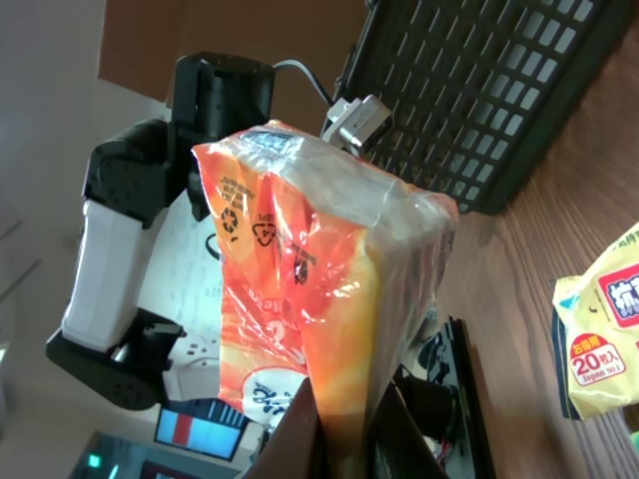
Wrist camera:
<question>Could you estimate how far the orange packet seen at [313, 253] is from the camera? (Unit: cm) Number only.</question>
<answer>7.7</answer>
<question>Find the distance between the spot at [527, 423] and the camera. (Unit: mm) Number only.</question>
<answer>405</answer>
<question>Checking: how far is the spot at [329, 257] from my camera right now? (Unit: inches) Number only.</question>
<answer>3.0</answer>
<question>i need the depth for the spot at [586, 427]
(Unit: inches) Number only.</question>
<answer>13.2</answer>
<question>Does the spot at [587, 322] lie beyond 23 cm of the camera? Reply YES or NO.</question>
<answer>YES.</answer>
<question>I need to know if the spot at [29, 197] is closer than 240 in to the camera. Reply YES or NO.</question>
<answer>YES.</answer>
